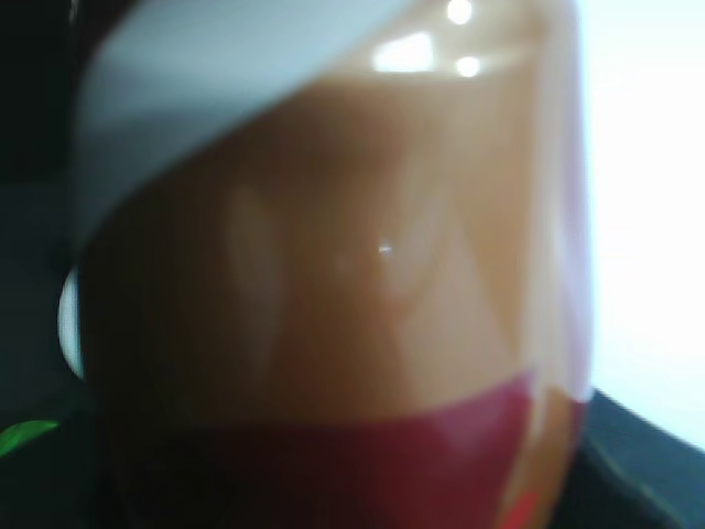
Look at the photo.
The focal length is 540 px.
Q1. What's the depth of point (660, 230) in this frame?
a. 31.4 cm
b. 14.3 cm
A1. a

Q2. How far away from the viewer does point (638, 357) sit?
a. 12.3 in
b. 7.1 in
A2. a

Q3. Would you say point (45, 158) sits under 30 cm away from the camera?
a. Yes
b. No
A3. a

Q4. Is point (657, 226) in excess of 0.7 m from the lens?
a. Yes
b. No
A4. b

